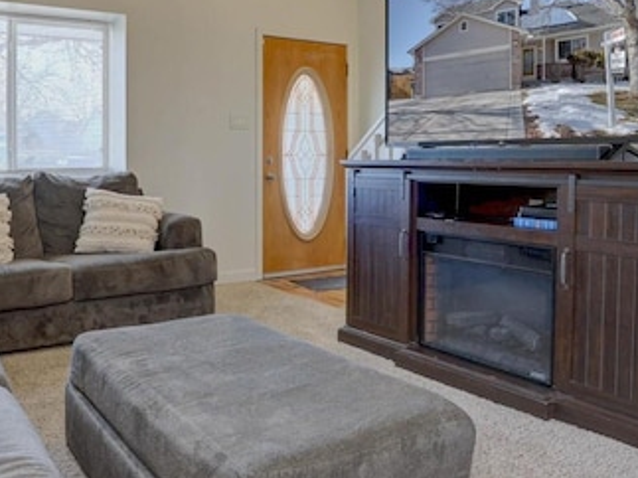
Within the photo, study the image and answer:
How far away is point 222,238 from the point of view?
4.85 meters

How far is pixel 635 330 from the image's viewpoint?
8.03 feet

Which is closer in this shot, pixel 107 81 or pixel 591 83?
pixel 591 83

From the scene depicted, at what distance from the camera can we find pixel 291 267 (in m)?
5.27

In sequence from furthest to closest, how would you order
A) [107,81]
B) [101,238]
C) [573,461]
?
[107,81] > [101,238] > [573,461]

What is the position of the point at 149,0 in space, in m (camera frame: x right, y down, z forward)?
(-1.22, -1.71, 4.22)

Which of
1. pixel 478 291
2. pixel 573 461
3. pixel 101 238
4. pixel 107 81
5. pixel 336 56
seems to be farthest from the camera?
pixel 336 56

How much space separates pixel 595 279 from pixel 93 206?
2.63 meters

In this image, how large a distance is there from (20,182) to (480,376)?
2.72m

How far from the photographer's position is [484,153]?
3111mm

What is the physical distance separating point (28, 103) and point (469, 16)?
285 cm

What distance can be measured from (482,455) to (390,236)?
1.23 meters

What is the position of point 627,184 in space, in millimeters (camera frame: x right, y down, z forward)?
(1070, -206, 2422)

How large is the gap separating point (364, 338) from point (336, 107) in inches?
102

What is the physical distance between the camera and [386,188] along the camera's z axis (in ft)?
10.7

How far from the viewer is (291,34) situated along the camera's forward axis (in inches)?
198

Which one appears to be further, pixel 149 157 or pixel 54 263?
pixel 149 157

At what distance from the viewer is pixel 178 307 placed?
3.57 metres

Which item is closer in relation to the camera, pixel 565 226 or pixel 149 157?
pixel 565 226

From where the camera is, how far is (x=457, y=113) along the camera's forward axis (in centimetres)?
314

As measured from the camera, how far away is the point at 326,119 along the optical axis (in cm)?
538

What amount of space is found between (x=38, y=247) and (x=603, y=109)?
9.64 feet

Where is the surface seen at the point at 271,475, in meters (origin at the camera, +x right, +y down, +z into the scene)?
(-0.10, 0.45, 1.25)
